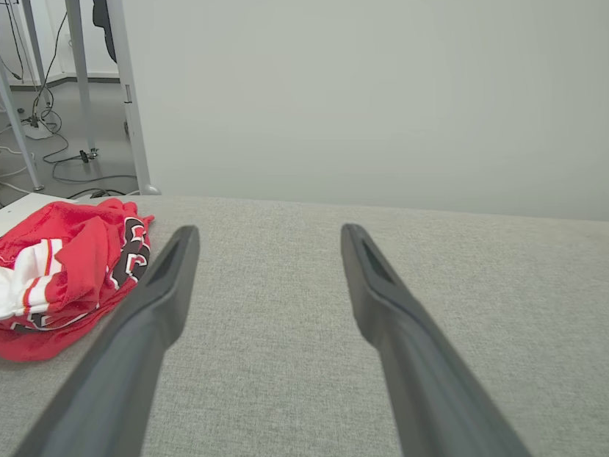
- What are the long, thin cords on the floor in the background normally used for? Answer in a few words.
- Carrying power or data
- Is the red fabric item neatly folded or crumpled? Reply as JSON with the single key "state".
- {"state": "crumpled"}
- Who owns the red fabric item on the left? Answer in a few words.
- Can't tell from the photo
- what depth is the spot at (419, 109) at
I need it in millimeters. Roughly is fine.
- The spot at (419, 109) sits 621 mm from the camera.
